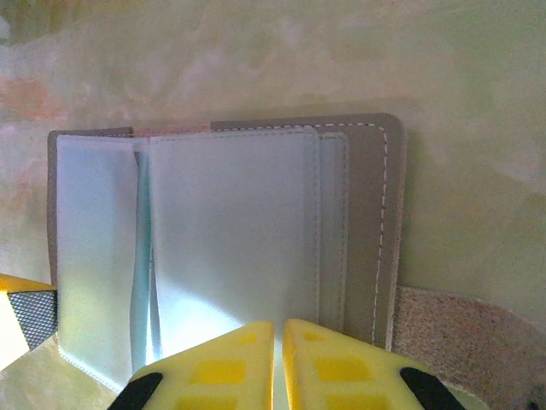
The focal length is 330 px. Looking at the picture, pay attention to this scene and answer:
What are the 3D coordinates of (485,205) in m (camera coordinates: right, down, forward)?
(0.046, 0.000, 0.072)

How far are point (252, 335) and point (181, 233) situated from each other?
0.04 metres

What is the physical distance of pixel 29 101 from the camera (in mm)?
180

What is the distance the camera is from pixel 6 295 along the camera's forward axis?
5.25 inches

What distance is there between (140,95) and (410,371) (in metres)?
0.13

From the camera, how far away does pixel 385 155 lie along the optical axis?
0.263ft

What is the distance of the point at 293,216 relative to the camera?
0.285 feet

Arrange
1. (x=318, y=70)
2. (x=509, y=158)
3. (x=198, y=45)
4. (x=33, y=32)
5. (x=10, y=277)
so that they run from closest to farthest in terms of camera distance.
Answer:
(x=509, y=158), (x=318, y=70), (x=198, y=45), (x=10, y=277), (x=33, y=32)

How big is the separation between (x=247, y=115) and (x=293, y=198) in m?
0.03

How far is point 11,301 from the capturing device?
5.31 inches

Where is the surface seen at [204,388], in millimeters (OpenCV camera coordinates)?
(-13, 33, 60)

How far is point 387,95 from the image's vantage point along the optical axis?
8.2cm

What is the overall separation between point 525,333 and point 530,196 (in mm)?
28

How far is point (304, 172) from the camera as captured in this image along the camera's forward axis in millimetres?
85

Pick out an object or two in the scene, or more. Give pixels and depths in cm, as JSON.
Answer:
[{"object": "table", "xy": [256, 61], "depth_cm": 10.3}, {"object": "open card holder", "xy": [375, 213], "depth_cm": 8.1}]

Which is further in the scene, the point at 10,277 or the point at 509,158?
the point at 10,277

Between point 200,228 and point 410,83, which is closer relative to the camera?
point 410,83

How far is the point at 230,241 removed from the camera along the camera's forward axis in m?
0.10
